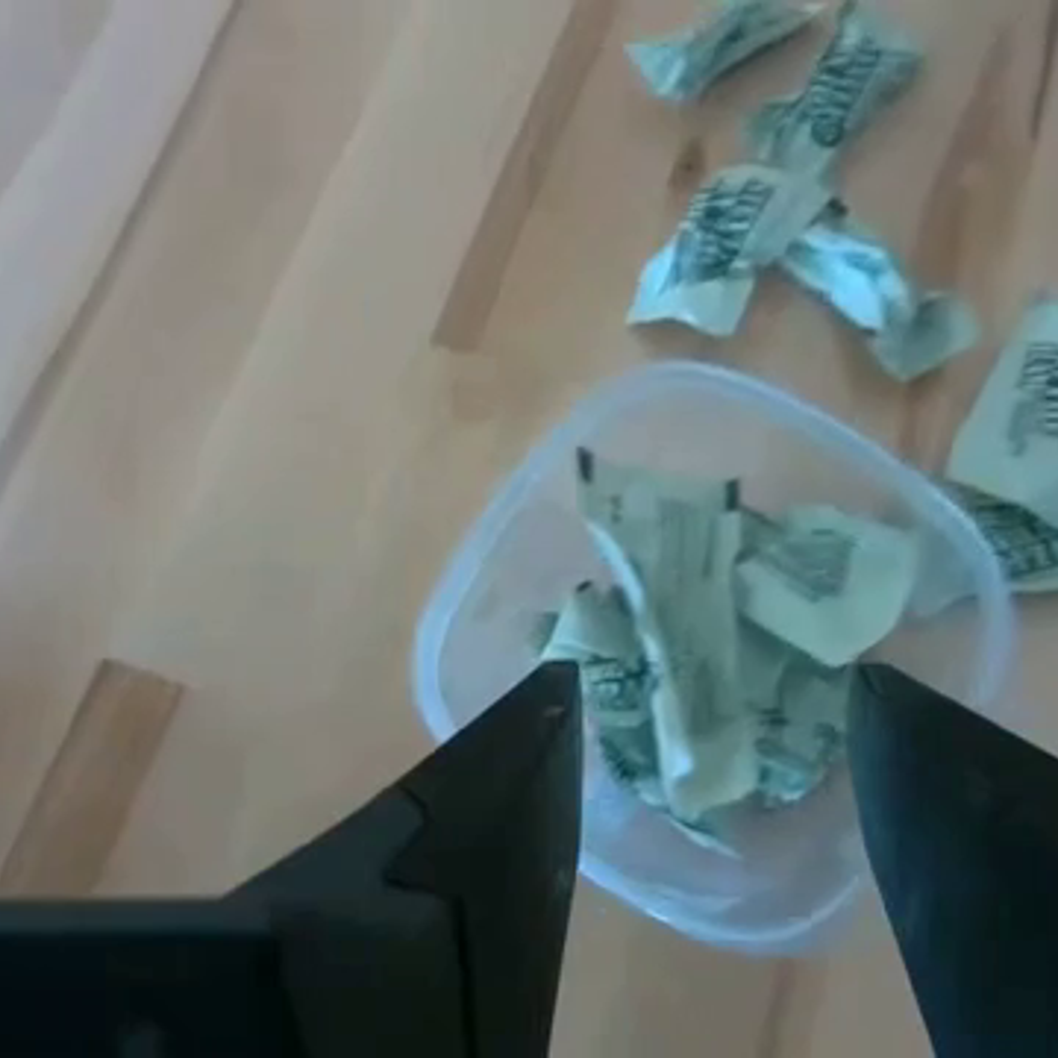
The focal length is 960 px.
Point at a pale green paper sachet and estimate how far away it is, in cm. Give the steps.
Pixel: (921, 324)
Edge pixels: (811, 223), (948, 360)
Size in the image = sqrt((948 - 811)^2 + (360 - 223)^2) = 194 px
Actual size: about 4.6 cm
Depth = focal length * actual size / size in the image = 960 * 4.6 / 194 = 22.8 cm
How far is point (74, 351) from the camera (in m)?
0.242
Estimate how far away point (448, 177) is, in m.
0.251
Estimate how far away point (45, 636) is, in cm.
22.0
